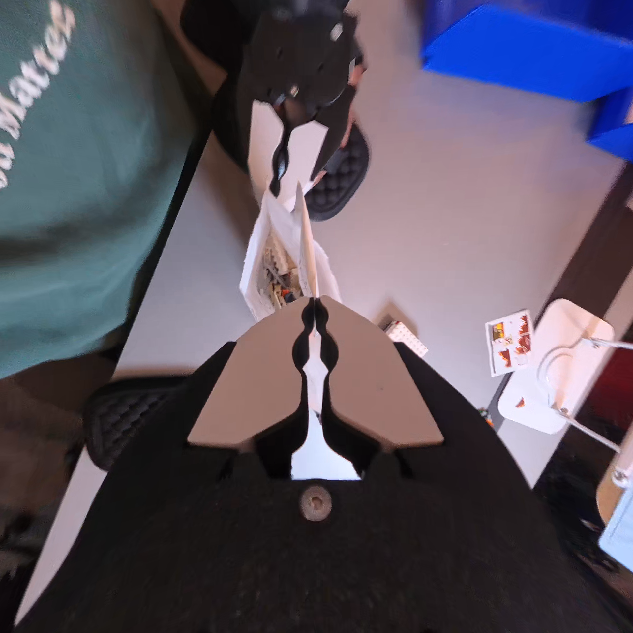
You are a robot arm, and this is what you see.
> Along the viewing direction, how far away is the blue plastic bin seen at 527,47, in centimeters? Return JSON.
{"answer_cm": 28.8}
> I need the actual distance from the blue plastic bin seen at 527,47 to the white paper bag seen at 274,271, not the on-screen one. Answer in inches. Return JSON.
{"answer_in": 14.4}
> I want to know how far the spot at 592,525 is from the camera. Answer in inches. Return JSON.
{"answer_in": 54.2}
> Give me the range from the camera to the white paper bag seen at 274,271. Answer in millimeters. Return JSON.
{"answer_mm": 274}
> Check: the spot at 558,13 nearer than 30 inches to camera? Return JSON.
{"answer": true}
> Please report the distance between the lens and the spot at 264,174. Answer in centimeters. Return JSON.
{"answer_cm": 23.6}
